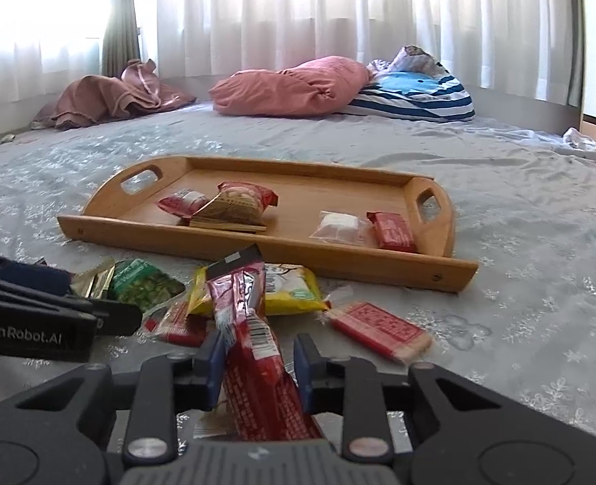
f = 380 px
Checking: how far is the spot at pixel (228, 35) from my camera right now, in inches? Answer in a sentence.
Along the camera's viewing axis, the spot at pixel (228, 35) is 65.8 inches out.

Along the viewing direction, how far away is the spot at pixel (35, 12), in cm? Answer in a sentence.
The distance from the camera to the spot at pixel (35, 12) is 112.8 centimeters.

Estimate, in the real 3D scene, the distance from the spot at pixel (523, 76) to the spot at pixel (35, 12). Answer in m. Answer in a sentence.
A straight line from the spot at pixel (523, 76) to the spot at pixel (35, 12) would be 2.232 meters long.

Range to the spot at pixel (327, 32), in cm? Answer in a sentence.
The camera is separated from the spot at pixel (327, 32) by 160.7 centimeters.

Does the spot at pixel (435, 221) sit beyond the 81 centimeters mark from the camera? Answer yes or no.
no

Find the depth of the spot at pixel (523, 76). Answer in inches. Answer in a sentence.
In camera coordinates, the spot at pixel (523, 76) has a depth of 56.9 inches.

